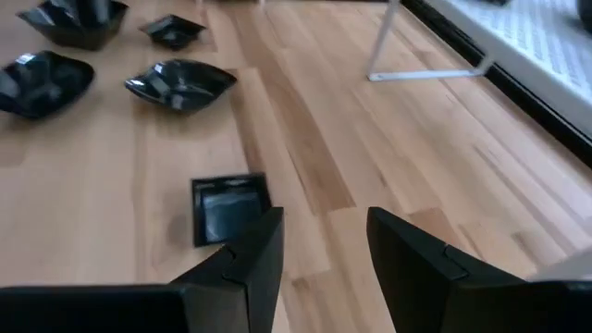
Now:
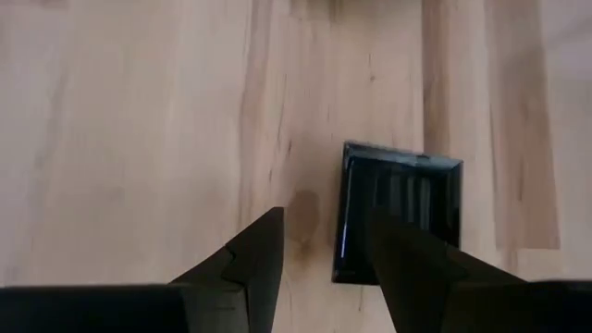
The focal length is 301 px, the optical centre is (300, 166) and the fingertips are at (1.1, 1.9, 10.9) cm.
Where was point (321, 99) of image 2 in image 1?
[180, 170]
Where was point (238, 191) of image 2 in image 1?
[135, 228]
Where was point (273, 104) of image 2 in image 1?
[151, 180]
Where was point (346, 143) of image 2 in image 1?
[193, 180]
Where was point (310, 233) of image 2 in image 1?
[184, 236]
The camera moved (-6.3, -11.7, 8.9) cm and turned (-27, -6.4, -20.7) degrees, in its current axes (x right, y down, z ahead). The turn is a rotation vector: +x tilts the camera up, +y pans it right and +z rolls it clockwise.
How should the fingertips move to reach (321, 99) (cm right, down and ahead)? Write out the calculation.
Same point in image 1: (180, 170)
Lens distortion: small
Corrected for the turn = (180, 170) rotated by (27, 6.4, 20.7) degrees = (237, -20)
Parallax in y = -20 - 99 = -119 px
Pixels from centre = -20 - 166 = -186 px
Depth = (focal length · move down - pixels from centre · move ahead) / parallax = (301 · (-11.7) - (-186) · 8.9) / (-119) = (-3521.7 - (-1655.4)) / (-119) = -1866.3 / (-119) = 15.7 cm
Right of the camera = (x - centre x) · depth / focal length = (321 - 300) · 15.7 / 301 = 1.1 cm
Down from the camera = (y - centre y) · depth / focal length = (99 - 166) · 15.7 / 301 = -3.5 cm
From the fingertips = (right, down, depth) - fingertips = (1.1, -3.5, 15.7) - (1.1, 1.9, 10.9) = (0.0, -5.4, 4.8) cm
Between the fingers? no
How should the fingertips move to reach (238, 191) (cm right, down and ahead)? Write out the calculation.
Same point in image 1: (135, 228)
Lens distortion: small
Corrected for the turn = (135, 228) rotated by (27, 6.4, 20.7) degrees = (183, 29)
Parallax in y = 29 - 191 = -162 px
Pixels from centre = 29 - 166 = -137 px
Depth = (focal length · move down - pixels from centre · move ahead) / parallax = (301 · (-11.7) - (-137) · 8.9) / (-162) = (-3521.7 - (-1219.3)) / (-162) = -2302.4 / (-162) = 14.2 cm
Right of the camera = (x - centre x) · depth / focal length = (238 - 300) · 14.2 / 301 = -2.9 cm
Down from the camera = (y - centre y) · depth / focal length = (191 - 166) · 14.2 / 301 = 1.2 cm
From the fingertips = (right, down, depth) - fingertips = (-2.9, 1.2, 14.2) - (1.1, 1.9, 10.9) = (-4.0, -0.7, 3.3) cm
Between the fingers? no
